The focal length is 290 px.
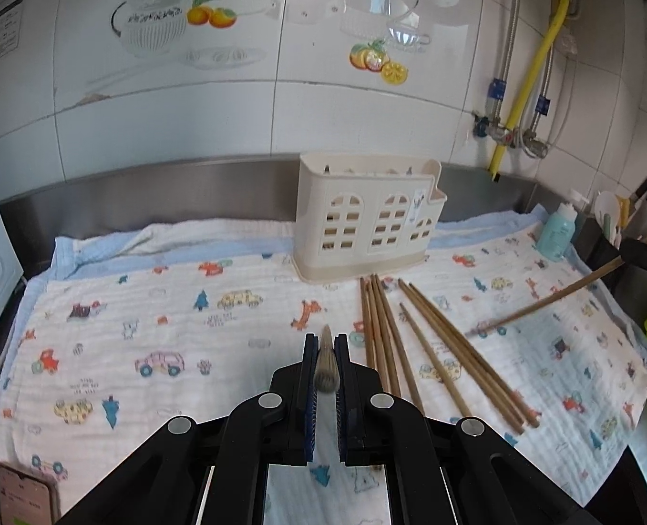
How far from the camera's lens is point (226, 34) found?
10.82 inches

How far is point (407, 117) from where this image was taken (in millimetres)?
424

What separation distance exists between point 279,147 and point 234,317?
0.248 meters

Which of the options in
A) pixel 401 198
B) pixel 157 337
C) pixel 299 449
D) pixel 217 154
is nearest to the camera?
pixel 299 449

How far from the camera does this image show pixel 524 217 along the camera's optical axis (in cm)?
58.4

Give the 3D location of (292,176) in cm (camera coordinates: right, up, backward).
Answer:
(-4.4, 12.3, -40.6)

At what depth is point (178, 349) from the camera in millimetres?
255

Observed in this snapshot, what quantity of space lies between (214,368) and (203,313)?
0.071m

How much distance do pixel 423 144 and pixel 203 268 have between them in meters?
0.405

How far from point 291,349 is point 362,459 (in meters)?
0.216

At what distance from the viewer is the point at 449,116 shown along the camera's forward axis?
44.1cm

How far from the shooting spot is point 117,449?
16.0cm

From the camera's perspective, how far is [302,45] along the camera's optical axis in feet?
1.033

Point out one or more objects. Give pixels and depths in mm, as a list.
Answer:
- cloth (158, 323): 275 mm

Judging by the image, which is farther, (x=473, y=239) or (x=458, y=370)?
(x=473, y=239)

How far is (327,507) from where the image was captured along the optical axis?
0.160m

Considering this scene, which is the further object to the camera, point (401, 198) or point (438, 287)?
point (438, 287)

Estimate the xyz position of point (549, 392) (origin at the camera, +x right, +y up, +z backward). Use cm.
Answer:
(26.6, -15.2, -24.3)
